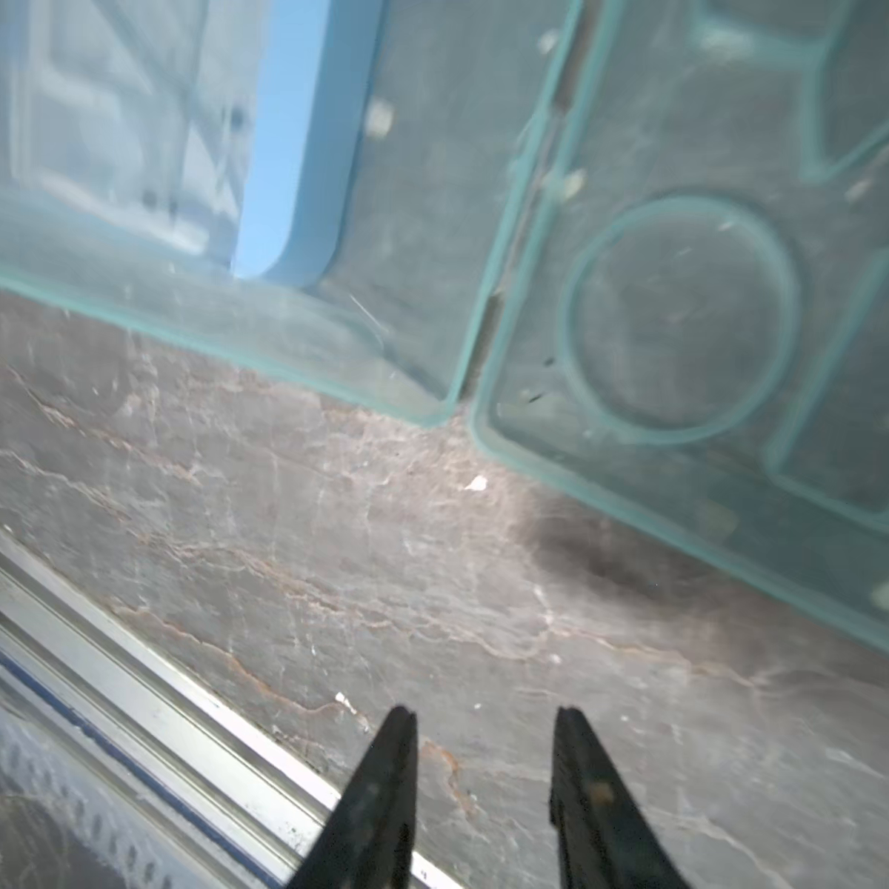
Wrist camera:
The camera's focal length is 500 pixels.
Query: How far is the moulded tray seen at x=860, y=347 laterally from where the fingertips are? A rough figure will do.
Result: 8 centimeters right
Query: In the direction the fingers point, how far is the moulded tray seen at x=860, y=347 ahead of the jaws? A rough figure will do.
Result: 4 centimeters
